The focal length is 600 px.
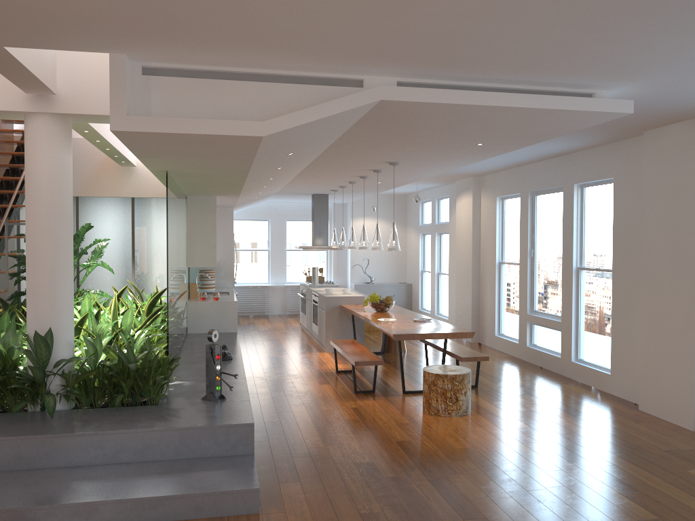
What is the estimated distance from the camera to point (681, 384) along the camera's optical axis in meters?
5.34

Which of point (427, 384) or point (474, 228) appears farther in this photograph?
point (474, 228)

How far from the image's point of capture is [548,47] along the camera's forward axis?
10.9ft

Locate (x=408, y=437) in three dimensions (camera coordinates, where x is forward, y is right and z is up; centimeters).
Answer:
(502, 51, -148)

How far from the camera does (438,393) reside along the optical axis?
222 inches

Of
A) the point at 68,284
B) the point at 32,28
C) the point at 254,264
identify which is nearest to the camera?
the point at 32,28

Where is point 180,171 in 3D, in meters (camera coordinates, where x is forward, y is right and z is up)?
(5.48, -1.52, 0.81)

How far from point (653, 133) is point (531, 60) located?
2.78 meters

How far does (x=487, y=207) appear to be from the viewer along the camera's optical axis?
9.51 meters

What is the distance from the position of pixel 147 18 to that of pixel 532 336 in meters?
6.77

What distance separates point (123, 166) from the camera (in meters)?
8.59

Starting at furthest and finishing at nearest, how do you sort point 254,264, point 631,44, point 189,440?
1. point 254,264
2. point 189,440
3. point 631,44

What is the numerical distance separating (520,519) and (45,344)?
11.2 feet

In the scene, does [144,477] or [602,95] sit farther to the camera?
[602,95]

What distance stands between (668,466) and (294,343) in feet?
20.3

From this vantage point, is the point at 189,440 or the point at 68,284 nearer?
the point at 189,440

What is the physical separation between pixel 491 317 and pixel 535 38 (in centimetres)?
665

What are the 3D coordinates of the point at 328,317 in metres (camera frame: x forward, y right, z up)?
(8.91, -0.28, -0.84)

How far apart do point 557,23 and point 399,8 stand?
81cm

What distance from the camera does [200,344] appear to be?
24.2ft

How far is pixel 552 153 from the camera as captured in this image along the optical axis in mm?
7241

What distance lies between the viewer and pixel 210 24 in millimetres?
2992

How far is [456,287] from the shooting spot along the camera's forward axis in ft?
34.3
